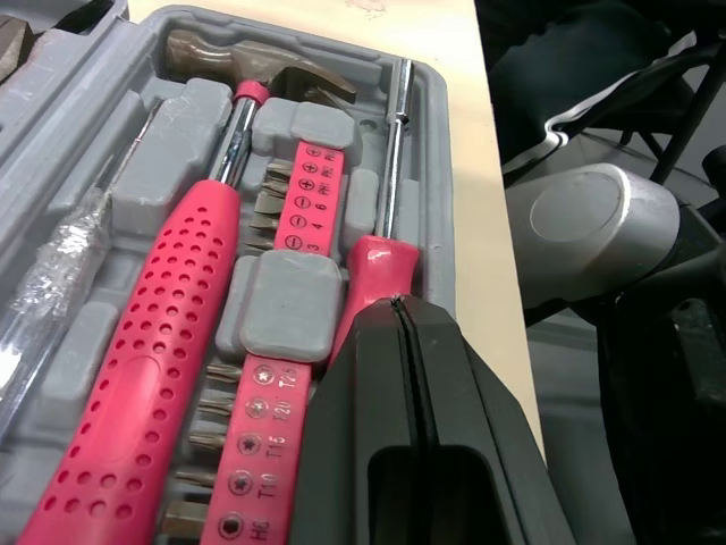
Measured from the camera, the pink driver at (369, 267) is 115 millimetres away.
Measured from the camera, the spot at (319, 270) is 115 millimetres away.
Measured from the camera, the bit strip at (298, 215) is 127 millimetres away.
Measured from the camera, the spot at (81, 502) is 81 millimetres away.
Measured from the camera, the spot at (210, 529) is 81 millimetres away.
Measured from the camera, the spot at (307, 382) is 102 millimetres away.
